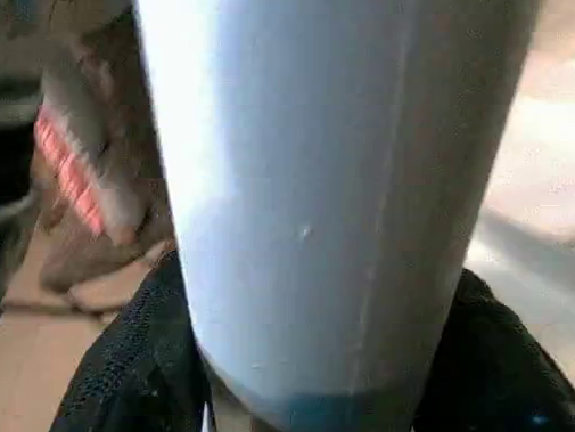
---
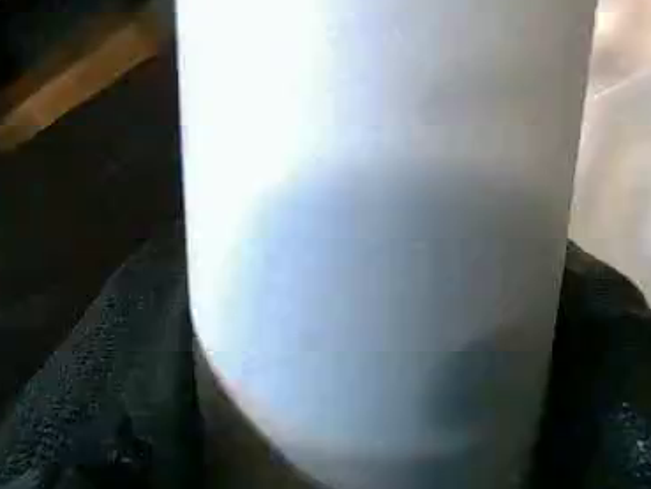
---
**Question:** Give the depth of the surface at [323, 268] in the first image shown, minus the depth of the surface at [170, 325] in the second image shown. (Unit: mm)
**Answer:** -21

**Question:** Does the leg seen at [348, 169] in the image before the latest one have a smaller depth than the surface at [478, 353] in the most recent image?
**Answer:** yes

